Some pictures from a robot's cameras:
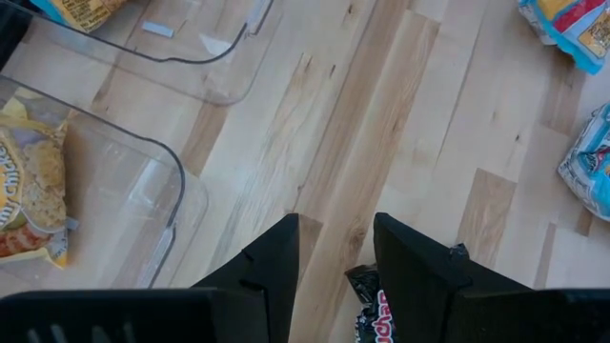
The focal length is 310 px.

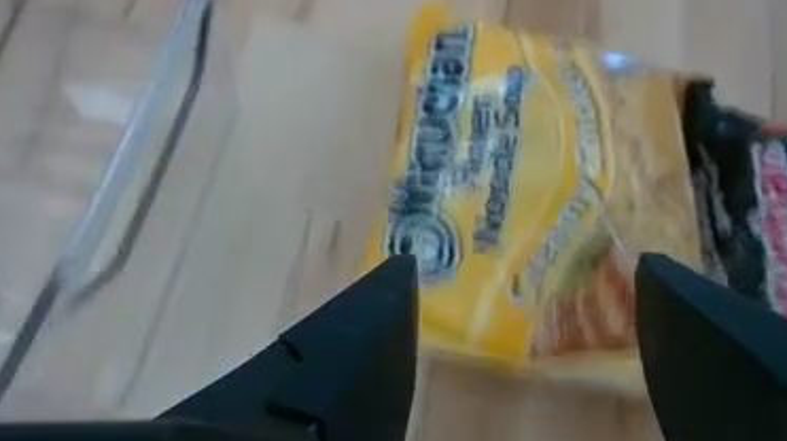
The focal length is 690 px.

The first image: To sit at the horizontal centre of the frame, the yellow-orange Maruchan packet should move right.
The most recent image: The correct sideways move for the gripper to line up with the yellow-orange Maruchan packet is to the right.
